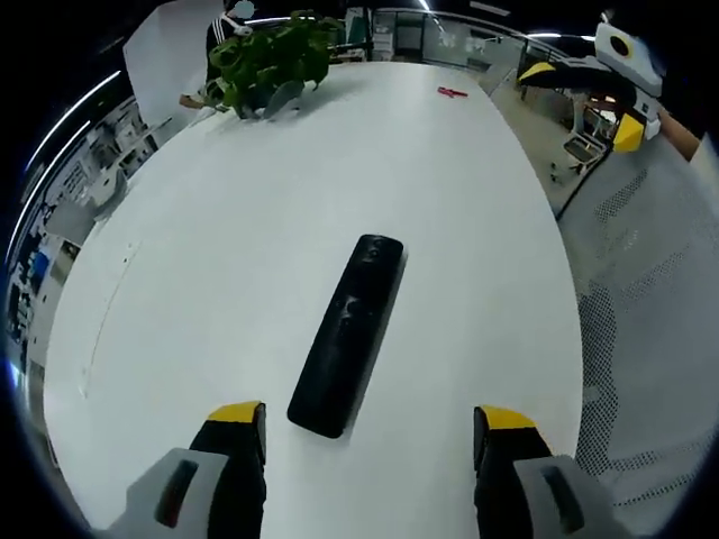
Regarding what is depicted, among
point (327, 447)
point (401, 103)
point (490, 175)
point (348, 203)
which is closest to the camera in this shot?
point (327, 447)

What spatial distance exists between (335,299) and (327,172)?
181mm

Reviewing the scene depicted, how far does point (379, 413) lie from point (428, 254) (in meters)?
0.132

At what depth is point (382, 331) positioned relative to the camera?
16.6 centimetres

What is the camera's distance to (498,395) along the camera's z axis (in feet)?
0.454

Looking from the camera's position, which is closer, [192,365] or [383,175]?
[192,365]

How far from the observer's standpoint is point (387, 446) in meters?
0.128

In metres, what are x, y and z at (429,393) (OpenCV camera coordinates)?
(0.039, 0.069, 0.144)

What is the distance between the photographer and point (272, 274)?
7.57 inches

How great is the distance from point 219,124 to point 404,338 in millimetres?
760

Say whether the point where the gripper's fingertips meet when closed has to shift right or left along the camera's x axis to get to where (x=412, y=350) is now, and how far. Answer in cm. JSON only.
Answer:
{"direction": "right", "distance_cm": 3.1}

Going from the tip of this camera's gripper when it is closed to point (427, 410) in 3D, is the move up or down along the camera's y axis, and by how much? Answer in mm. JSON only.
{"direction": "down", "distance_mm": 29}

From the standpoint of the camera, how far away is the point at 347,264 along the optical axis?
0.180 metres

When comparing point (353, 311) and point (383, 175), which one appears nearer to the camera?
point (353, 311)

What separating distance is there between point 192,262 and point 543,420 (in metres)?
0.361

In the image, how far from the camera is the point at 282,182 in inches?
10.15

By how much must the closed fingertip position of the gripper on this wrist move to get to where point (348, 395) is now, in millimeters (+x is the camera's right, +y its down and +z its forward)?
(-11, 15, 11)

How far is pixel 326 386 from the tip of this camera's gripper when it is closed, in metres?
0.029

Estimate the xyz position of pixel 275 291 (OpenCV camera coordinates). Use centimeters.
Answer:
(-7.9, 0.2, 18.5)

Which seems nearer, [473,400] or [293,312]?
[473,400]

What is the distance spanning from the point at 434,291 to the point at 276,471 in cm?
17.9

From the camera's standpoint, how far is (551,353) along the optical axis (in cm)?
14.8

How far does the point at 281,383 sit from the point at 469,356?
0.134 meters

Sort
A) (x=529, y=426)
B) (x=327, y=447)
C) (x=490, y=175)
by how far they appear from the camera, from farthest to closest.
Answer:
(x=490, y=175) → (x=327, y=447) → (x=529, y=426)

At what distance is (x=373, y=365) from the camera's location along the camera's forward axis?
0.509 ft

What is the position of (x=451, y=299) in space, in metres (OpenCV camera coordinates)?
(0.061, 0.008, 0.176)

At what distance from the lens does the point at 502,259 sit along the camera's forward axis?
0.193 m
